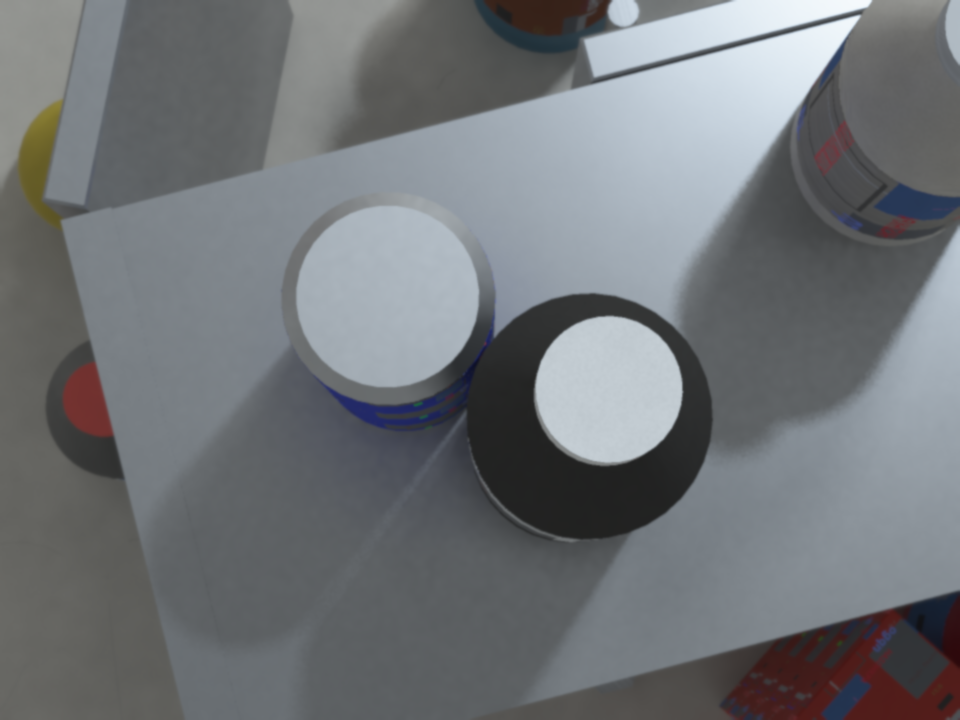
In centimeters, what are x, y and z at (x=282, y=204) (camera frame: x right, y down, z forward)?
(-6.0, -4.7, 73.1)

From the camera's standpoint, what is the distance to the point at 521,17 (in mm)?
1089

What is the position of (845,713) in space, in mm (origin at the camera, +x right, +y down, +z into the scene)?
(138, 133, 912)

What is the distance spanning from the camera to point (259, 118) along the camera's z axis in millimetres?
1099

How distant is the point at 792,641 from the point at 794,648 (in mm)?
23

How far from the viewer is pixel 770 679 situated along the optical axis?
104.8 cm

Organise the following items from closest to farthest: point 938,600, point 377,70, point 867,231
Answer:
point 867,231 < point 938,600 < point 377,70

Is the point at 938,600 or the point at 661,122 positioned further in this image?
the point at 938,600

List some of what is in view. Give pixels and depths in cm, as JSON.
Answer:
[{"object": "can", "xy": [391, 308], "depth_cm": 59.4}]

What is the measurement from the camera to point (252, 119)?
1.075 m

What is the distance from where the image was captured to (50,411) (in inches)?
40.38

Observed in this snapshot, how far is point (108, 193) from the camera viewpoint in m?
0.762

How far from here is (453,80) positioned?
1.154 meters

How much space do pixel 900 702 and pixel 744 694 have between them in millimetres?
176

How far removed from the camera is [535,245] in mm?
730

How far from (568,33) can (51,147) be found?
0.242 metres

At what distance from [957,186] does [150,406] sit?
254 millimetres

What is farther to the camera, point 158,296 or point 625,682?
point 625,682
